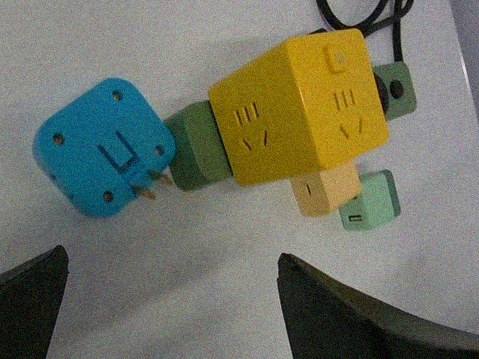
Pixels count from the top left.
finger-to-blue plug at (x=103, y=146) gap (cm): 7.3
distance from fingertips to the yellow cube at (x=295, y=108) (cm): 8.4
